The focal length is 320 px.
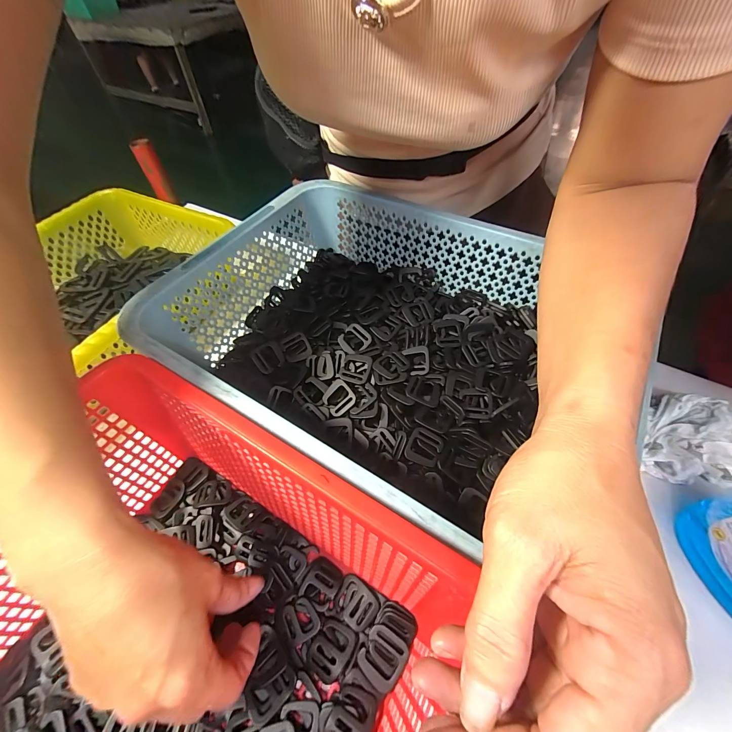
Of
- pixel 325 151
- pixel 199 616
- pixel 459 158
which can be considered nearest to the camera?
pixel 199 616

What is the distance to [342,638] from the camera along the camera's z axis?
0.230 m

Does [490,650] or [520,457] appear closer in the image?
[490,650]

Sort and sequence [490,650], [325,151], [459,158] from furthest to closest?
[325,151], [459,158], [490,650]

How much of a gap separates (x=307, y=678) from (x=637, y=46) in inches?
16.25

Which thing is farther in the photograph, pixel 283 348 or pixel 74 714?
pixel 283 348

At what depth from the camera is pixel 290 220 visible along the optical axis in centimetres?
38.5

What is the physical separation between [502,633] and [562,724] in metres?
0.022

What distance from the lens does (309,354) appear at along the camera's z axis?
1.130 feet

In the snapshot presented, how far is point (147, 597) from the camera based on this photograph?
15.3cm

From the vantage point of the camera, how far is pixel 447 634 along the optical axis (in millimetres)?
129

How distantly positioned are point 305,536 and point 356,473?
4.59 inches

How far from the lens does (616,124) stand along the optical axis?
0.610 feet

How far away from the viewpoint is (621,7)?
0.158 metres

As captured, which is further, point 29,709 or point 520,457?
point 29,709

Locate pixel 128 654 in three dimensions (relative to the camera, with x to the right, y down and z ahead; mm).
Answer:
(-108, 131, 147)

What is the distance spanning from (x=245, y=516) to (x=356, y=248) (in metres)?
0.335

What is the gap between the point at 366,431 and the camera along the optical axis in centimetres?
30.2

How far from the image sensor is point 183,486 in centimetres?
29.2

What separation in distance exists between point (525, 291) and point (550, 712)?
0.331m

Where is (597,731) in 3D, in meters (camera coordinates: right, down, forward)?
(0.060, 0.095, 0.085)

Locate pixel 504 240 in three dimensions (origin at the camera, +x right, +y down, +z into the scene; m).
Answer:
(0.139, -0.126, 0.325)

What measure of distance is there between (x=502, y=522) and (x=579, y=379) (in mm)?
75
